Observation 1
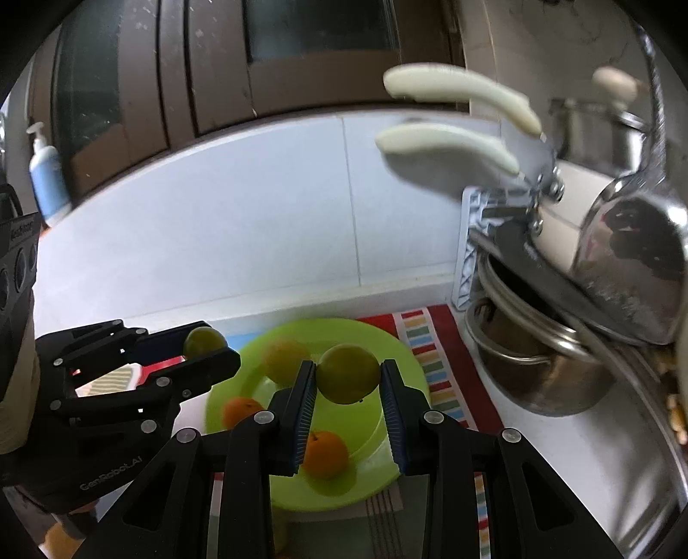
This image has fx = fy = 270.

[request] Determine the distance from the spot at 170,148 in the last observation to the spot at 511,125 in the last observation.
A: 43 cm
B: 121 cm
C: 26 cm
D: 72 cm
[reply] A: 43 cm
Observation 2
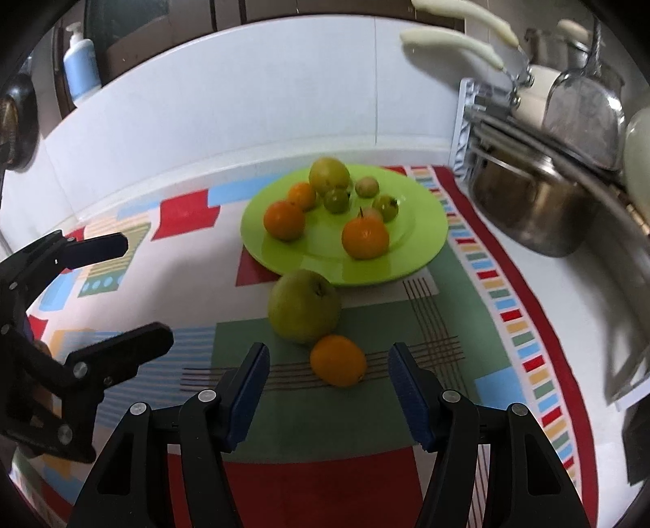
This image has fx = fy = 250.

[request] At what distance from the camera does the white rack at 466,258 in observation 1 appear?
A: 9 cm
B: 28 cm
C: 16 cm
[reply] B: 28 cm
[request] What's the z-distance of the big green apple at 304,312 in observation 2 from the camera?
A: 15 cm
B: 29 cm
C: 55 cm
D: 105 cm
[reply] A: 15 cm
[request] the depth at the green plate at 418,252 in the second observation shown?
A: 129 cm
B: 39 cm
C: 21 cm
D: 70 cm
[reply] C: 21 cm
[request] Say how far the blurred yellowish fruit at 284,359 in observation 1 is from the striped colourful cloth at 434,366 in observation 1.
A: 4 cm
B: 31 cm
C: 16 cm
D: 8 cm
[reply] C: 16 cm
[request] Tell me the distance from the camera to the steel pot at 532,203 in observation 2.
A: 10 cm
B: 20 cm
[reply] B: 20 cm
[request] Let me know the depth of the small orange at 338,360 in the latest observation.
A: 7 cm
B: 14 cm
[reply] B: 14 cm
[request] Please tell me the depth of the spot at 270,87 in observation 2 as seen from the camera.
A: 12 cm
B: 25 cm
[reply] B: 25 cm
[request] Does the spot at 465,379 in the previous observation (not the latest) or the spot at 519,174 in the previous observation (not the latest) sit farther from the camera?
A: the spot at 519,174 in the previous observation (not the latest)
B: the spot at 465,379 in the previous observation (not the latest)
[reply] B: the spot at 465,379 in the previous observation (not the latest)
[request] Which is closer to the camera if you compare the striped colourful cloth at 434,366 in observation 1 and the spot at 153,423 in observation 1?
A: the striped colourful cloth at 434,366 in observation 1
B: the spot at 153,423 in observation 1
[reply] B: the spot at 153,423 in observation 1
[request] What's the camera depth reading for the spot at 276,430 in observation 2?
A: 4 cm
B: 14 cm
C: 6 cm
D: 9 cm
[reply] B: 14 cm
